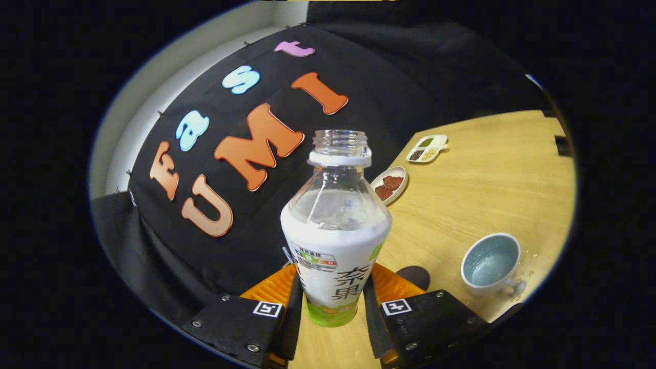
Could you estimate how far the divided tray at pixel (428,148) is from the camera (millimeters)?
567mm

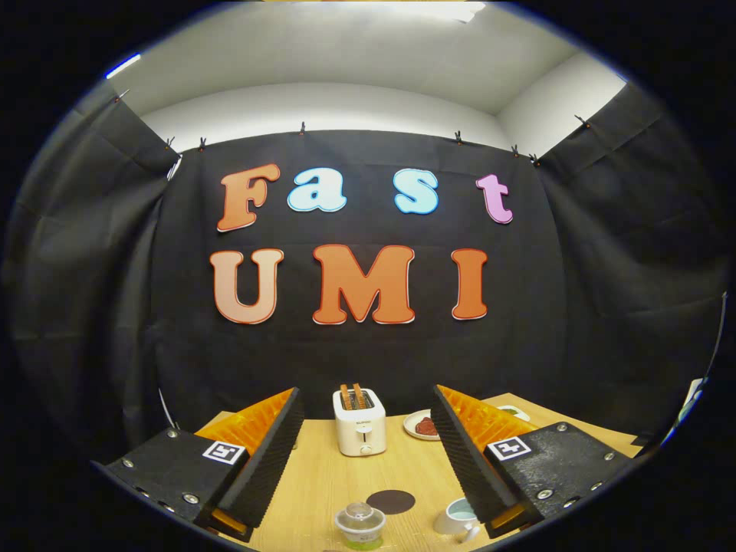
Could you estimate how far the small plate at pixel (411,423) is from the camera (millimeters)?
605mm

